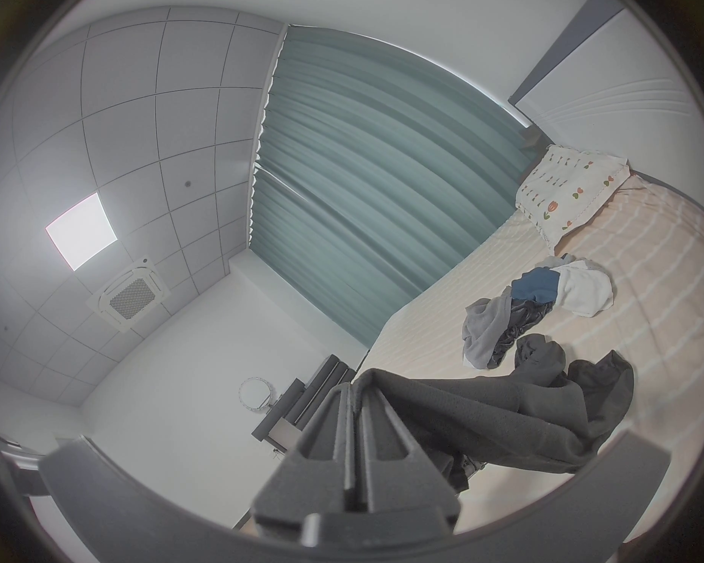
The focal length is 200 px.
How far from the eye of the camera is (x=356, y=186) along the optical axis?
1.749 metres

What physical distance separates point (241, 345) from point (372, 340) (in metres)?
2.128

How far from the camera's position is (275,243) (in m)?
2.908

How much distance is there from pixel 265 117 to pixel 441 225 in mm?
2220

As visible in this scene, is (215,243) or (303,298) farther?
(303,298)

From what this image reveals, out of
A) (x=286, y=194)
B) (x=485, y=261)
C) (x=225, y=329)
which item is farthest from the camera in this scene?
(x=225, y=329)

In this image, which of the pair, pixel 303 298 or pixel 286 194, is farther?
pixel 303 298

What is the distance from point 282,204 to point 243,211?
0.834m

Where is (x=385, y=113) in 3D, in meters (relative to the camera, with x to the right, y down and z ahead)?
(0.269, -1.325, 1.248)

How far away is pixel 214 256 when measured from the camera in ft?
8.918

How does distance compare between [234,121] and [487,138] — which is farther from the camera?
[234,121]

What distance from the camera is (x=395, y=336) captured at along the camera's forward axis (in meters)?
1.481

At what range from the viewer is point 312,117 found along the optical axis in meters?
1.513

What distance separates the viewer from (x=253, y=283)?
3.105 metres

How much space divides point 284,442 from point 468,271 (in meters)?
2.925

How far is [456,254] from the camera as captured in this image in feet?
5.397

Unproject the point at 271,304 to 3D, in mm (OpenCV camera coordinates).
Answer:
(-1353, 376, 3121)

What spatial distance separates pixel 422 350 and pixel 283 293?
2736mm

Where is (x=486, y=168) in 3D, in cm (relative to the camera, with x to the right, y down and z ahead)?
(98.8, -83.2, 114.7)

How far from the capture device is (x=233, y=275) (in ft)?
10.874

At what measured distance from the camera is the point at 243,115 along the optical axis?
1519mm

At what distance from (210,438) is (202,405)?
1.626 ft

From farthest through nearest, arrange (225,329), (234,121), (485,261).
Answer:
(225,329), (234,121), (485,261)
